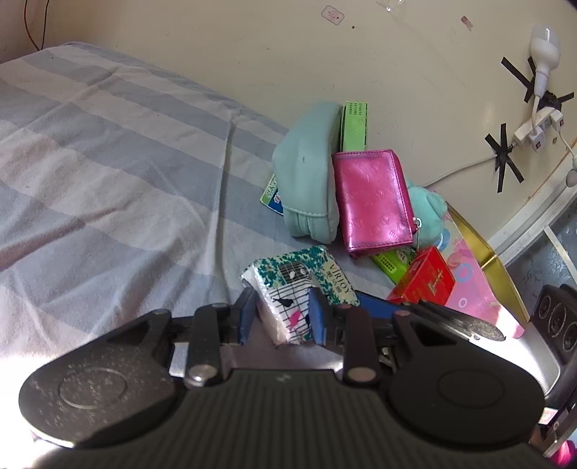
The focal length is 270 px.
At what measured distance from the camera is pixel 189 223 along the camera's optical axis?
17.8 cm

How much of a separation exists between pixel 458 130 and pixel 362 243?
0.417 m

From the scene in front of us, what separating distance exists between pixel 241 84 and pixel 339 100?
167 millimetres

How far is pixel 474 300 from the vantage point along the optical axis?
0.861 feet

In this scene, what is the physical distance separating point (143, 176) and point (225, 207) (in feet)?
0.229

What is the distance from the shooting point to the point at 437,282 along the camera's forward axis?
23.6cm

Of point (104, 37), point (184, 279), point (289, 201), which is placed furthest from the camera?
point (104, 37)

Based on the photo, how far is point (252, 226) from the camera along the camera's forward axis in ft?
0.694

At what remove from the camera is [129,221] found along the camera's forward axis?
5.94 inches

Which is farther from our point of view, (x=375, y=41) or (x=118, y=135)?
(x=375, y=41)

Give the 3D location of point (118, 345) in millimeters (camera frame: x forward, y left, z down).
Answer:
(66, 49, 34)

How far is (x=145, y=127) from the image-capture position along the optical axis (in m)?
0.222

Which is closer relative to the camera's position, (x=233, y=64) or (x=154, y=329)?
(x=154, y=329)

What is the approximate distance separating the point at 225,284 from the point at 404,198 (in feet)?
0.566

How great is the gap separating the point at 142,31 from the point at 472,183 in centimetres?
74.4

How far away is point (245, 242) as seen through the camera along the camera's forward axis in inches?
7.71

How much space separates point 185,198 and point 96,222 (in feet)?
0.232

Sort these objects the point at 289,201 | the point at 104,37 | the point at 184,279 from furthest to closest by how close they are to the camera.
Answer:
the point at 104,37 → the point at 289,201 → the point at 184,279

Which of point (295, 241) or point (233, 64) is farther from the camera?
point (233, 64)

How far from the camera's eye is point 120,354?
6.2 centimetres

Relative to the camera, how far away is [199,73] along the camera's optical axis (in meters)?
0.373

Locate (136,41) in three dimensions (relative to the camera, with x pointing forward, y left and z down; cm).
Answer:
(31.5, 24.2, -31.9)

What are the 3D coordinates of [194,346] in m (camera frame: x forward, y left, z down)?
(0.074, 0.027, 0.034)
